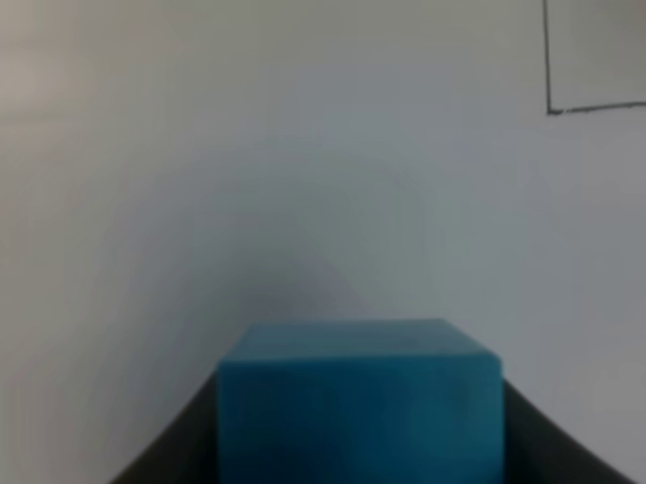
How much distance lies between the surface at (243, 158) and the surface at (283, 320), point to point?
approx. 0.081 m
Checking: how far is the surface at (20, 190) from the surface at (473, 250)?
approx. 0.226 m
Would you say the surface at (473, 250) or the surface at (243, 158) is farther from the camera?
the surface at (473, 250)
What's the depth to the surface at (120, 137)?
approx. 0.265 m
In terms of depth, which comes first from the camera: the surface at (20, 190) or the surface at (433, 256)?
the surface at (20, 190)
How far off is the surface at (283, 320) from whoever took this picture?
approx. 0.302 m
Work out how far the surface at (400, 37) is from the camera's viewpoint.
approx. 0.308 m
